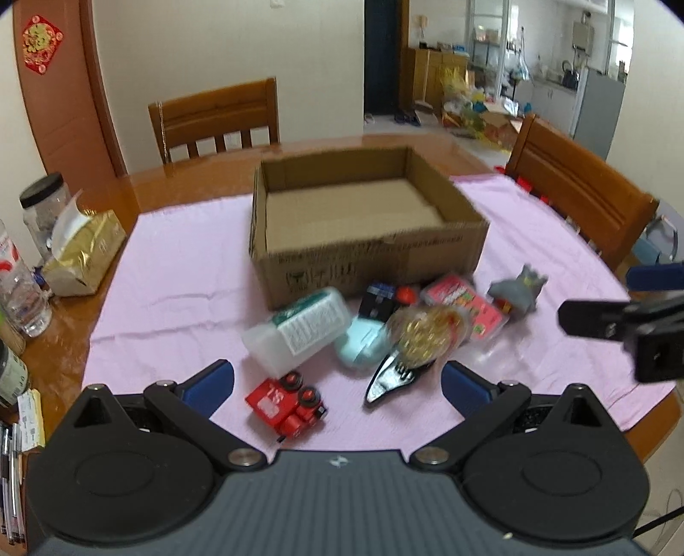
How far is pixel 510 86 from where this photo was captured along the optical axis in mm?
3306

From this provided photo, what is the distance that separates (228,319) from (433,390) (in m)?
0.219

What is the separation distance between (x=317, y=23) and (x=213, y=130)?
1.408 metres

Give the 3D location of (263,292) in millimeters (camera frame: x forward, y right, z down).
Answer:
(314, -75, 4)

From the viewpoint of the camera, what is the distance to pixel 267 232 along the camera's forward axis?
16.05 inches

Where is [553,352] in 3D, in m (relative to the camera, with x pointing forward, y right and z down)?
(0.287, 0.236, 0.071)

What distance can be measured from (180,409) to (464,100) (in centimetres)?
401.0

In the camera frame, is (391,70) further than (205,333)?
Yes

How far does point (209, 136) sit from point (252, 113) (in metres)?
0.146

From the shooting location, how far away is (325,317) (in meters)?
0.260

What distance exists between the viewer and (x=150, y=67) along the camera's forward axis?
141.1 centimetres

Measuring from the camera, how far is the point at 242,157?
2.082ft

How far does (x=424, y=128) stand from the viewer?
3101 millimetres

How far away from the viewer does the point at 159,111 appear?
0.709m

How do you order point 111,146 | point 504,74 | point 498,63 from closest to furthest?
point 111,146
point 498,63
point 504,74

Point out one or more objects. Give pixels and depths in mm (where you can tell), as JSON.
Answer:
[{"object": "white bottle", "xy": [299, 333], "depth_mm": 247}, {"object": "pink cloth", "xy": [179, 282], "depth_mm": 366}, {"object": "black-lidded jar", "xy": [42, 205]}, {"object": "empty cardboard box", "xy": [368, 256], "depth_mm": 308}, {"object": "red toy truck", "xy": [284, 406], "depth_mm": 234}, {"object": "gold tissue pack", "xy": [81, 252], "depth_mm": 332}]

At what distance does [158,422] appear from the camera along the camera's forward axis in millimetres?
82

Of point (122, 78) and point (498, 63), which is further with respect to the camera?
point (498, 63)
